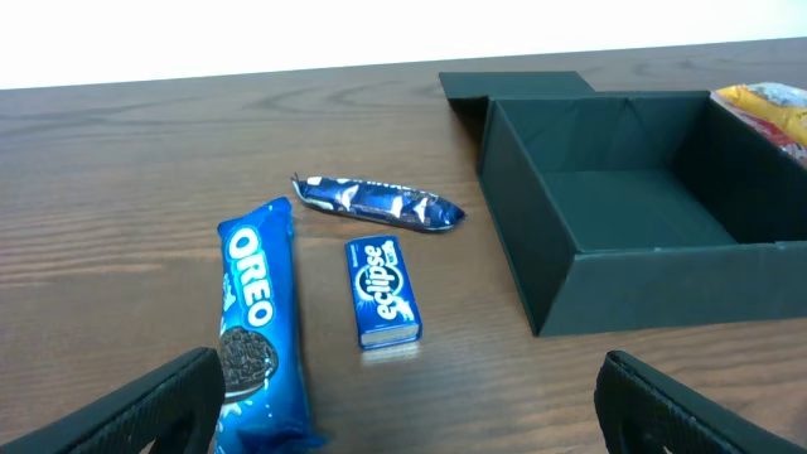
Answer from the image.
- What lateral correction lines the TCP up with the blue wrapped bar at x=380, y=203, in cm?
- Something like 2.1 centimetres to the left.
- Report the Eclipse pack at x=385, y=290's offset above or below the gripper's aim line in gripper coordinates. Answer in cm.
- Move the gripper 8.0 centimetres down.
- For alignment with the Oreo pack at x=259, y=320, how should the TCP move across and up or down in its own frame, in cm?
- It's 8.0 centimetres to the left and 7.2 centimetres down.
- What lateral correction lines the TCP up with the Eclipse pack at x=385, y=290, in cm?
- Something like 1.3 centimetres to the left.
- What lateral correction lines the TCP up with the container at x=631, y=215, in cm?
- Something like 19.6 centimetres to the right.
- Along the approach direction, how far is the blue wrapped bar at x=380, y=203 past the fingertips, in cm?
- Around 23.1 centimetres to go.
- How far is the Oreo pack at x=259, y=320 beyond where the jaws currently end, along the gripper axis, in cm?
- Estimated 10.7 centimetres.
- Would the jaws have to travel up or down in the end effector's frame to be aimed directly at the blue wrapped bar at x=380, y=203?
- You'd move down.
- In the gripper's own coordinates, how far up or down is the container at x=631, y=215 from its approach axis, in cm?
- Move 7.5 centimetres down.
